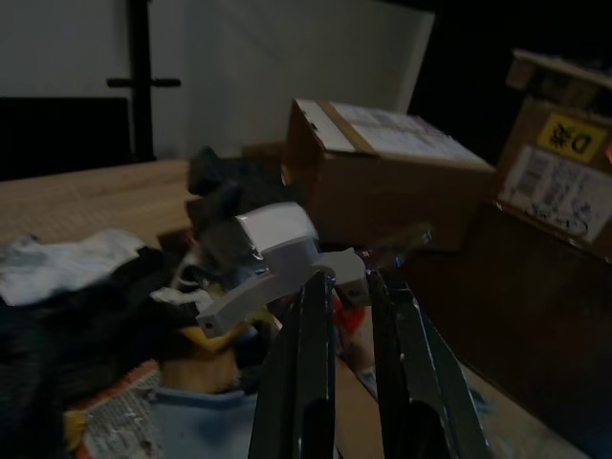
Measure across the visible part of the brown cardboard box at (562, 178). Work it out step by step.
True size ≈ 19.4 cm
Edge pixels: (549, 231), (581, 110)
Apparent size = √((581 − 549)² + (231 − 110)²) = 125 px
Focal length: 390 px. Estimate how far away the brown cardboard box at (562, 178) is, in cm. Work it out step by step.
Distance = focal length × true size ÷ apparent size = 390 × 19.4 ÷ 125 = 60.5 cm
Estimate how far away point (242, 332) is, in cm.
23.9
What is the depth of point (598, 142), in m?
0.579
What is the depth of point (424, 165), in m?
0.453
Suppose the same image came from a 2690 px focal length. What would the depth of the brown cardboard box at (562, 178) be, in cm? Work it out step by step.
Distance = focal length × true size ÷ apparent size = 2690 × 19.4 ÷ 125 = 417.5 cm
